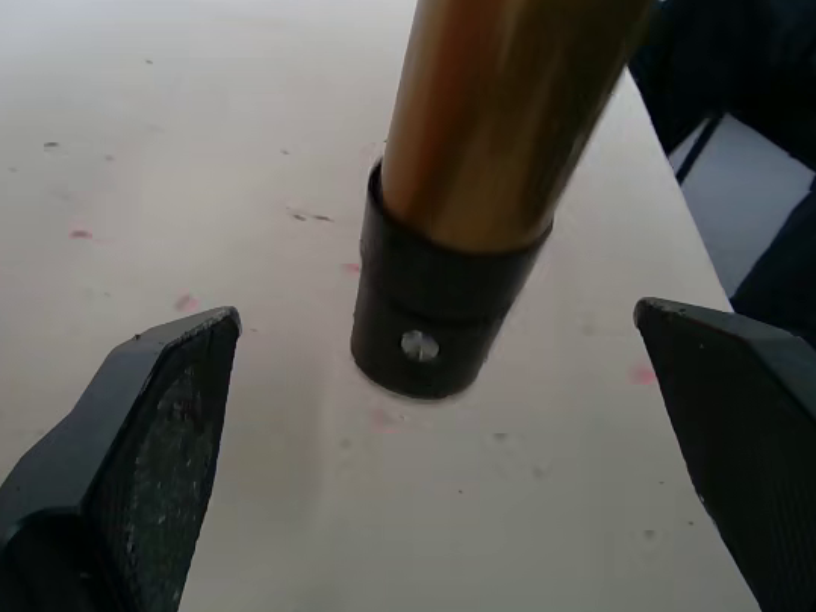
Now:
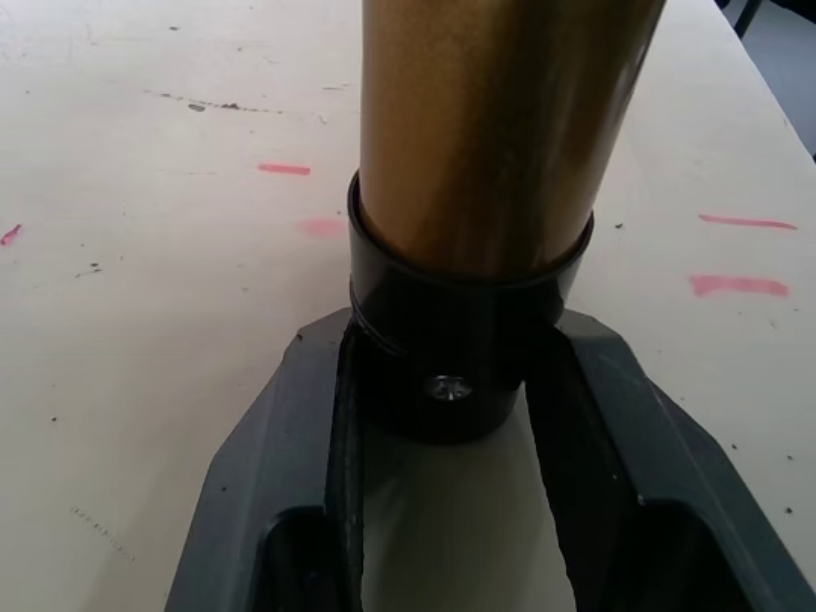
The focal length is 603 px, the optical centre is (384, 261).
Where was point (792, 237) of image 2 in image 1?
hidden
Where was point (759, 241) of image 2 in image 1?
hidden
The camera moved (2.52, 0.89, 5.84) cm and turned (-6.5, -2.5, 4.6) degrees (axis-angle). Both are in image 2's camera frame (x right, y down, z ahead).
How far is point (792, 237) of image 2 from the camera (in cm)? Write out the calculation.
Match in image 1: hidden, so can't triangulate
Estimated depth ~ 13.7 cm
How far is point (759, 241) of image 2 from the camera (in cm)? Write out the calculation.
Match in image 1: hidden, so can't triangulate
Estimated depth ~ 13.6 cm
